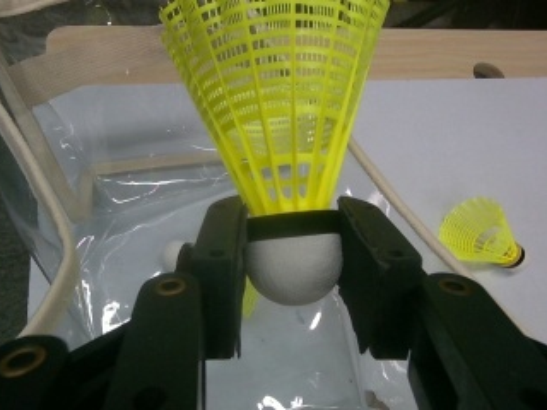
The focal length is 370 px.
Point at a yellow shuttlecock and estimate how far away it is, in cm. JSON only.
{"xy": [474, 233], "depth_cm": 34.7}
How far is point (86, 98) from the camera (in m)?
0.319
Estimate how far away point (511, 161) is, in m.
0.421
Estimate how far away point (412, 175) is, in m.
0.386
